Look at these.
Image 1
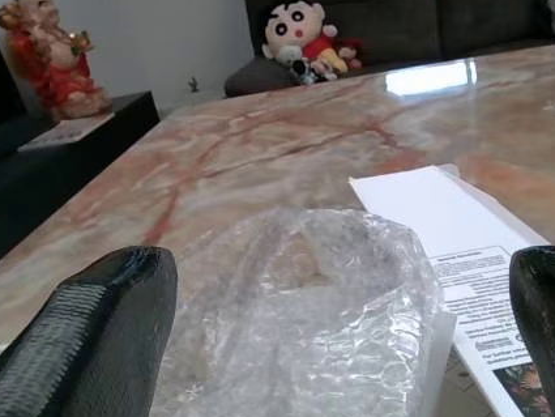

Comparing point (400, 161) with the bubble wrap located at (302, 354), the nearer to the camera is the bubble wrap located at (302, 354).
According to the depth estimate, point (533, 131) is 48.4 centimeters from the camera.
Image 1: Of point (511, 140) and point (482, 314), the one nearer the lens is point (482, 314).
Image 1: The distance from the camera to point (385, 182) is 34.4 centimeters.
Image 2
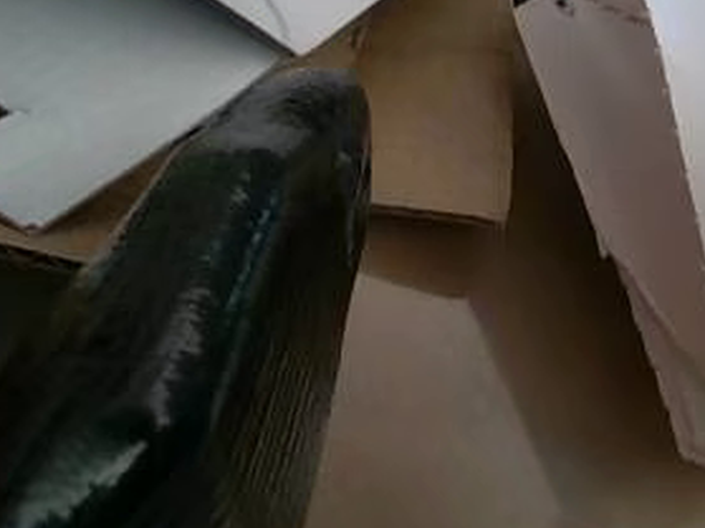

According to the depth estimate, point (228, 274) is 6.4 centimeters from the camera.
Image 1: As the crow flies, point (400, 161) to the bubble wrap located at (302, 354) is 33.9 centimeters.
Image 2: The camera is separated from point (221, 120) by 8.2 centimeters.
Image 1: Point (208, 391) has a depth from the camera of 19.6 centimeters.
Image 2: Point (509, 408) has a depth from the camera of 12.4 centimeters.
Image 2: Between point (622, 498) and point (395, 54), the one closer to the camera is point (622, 498).
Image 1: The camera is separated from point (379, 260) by 19.0 centimeters.
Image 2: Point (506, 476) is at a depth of 12.0 centimeters.
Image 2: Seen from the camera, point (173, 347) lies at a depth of 6.0 centimeters.
